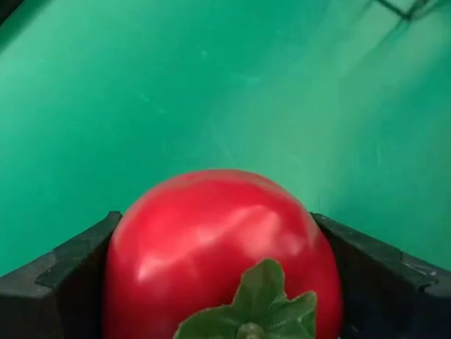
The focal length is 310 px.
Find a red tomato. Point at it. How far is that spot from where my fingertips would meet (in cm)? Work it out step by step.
Where the fingertips would meet: at (217, 226), depth ≈ 11.0 cm
Red tomato: at (218, 220), depth ≈ 7.0 cm
Ahead = object depth − fingertip depth = 7.0 − 11.0 = -4.0 cm
Right of the fingertips ≈ -0.3 cm
Down from the fingertips ≈ -0.8 cm
Total distance = √(ahead² + right² + down²) = √((-4.0)² + (-0.3)² + (-0.8)²) = 4.1 cm
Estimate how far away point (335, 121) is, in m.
0.216
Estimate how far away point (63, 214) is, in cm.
20.3
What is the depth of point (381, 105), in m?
0.218
